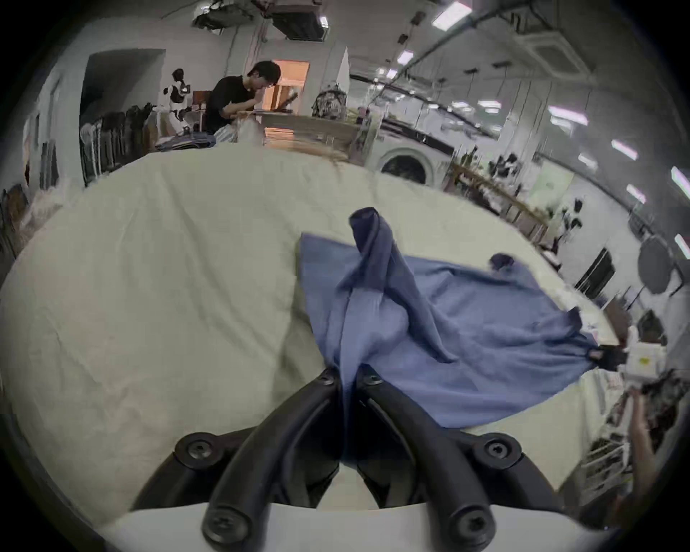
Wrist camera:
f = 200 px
Query: Relative to the camera, is the surface at (404,368) nearer than the surface at (384,124)?
Result: Yes
Query: Does the camera see the surface at (218,360) at a greater distance than the surface at (293,302)?
Result: No
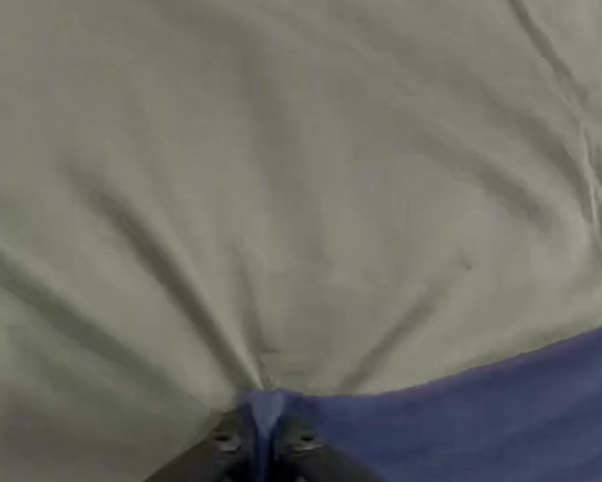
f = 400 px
Query: Relative to the camera, is the surface at (513,68) nearer than the surface at (588,45)?
Result: Yes
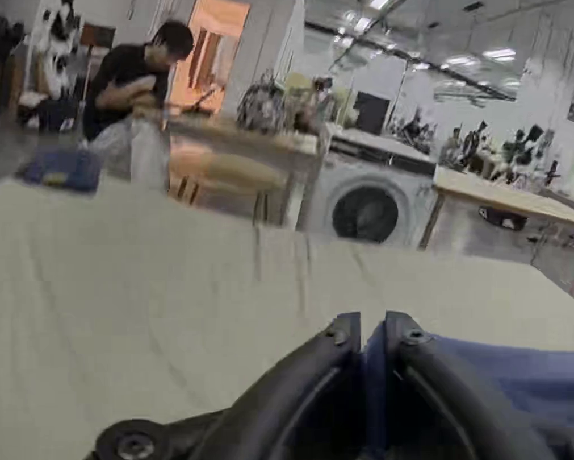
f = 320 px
Query: Relative to the camera, is the surface at (100,296) nearer than the surface at (457,183)?
Result: Yes
